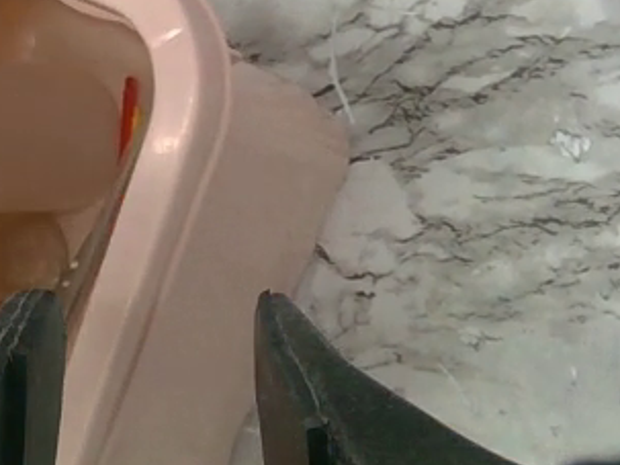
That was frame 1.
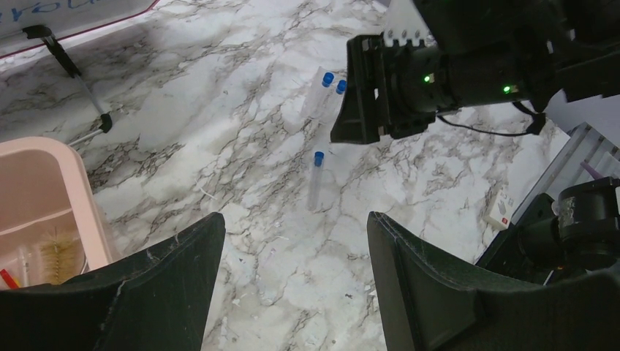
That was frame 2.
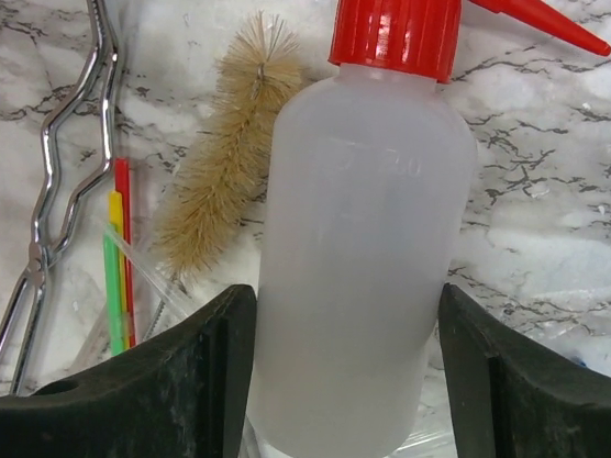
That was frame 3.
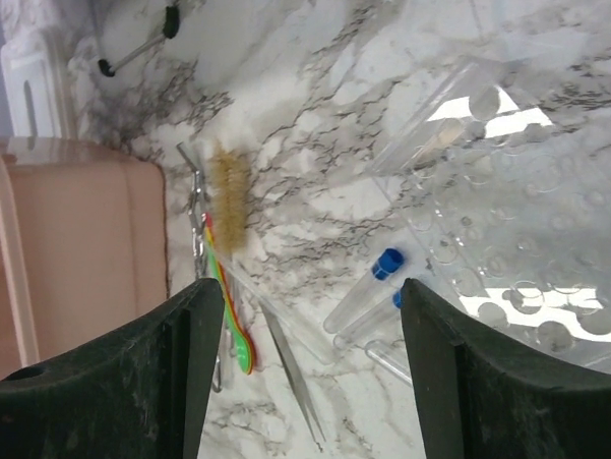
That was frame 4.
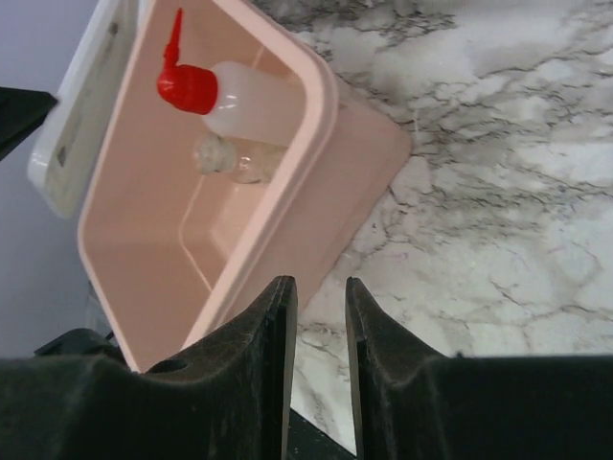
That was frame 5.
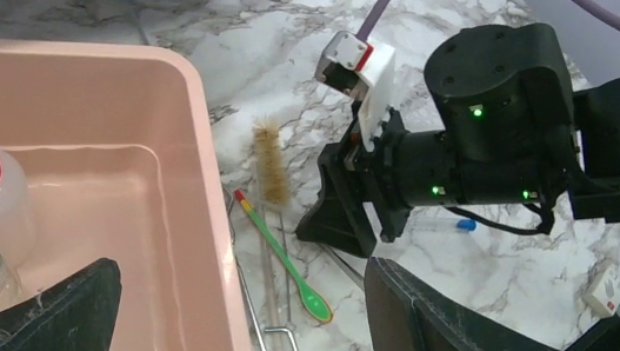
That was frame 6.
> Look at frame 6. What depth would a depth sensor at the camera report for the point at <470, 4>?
As far as I can tell, the point at <470, 4> is 0.781 meters from the camera.
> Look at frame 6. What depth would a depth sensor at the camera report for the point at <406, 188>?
The distance between the lens and the point at <406, 188> is 0.381 meters.
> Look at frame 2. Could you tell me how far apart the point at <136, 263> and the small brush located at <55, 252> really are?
The direct distance between the point at <136, 263> and the small brush located at <55, 252> works out to 0.339 meters.
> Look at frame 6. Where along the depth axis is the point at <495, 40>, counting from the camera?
The distance from the camera to the point at <495, 40> comes out to 0.303 meters.
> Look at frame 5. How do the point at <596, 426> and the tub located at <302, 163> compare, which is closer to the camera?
The nearer to the camera, of the point at <596, 426> and the tub located at <302, 163>, is the point at <596, 426>.
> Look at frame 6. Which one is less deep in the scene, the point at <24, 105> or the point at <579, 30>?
Of the point at <24, 105> and the point at <579, 30>, the camera is closer to the point at <24, 105>.
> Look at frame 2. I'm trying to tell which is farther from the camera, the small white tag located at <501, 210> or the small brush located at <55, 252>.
As for the small white tag located at <501, 210> and the small brush located at <55, 252>, the farther away is the small white tag.
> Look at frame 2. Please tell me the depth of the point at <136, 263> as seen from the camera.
The point at <136, 263> is at a depth of 0.085 meters.
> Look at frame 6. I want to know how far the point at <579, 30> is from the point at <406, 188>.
The Euclidean distance from the point at <579, 30> to the point at <406, 188> measures 0.586 meters.
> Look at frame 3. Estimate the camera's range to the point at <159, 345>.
The point at <159, 345> sits 0.099 meters from the camera.
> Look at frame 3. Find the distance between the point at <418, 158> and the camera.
The point at <418, 158> lies at roughly 0.115 meters from the camera.
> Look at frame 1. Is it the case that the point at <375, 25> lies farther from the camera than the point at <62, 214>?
no
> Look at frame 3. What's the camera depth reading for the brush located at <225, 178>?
The z-distance from the camera to the brush located at <225, 178> is 0.176 meters.
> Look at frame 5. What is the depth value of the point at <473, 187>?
The estimated depth of the point at <473, 187> from the camera is 0.298 meters.
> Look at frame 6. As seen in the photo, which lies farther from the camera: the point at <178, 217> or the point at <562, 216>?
Between the point at <178, 217> and the point at <562, 216>, the object deeper in the scene is the point at <562, 216>.
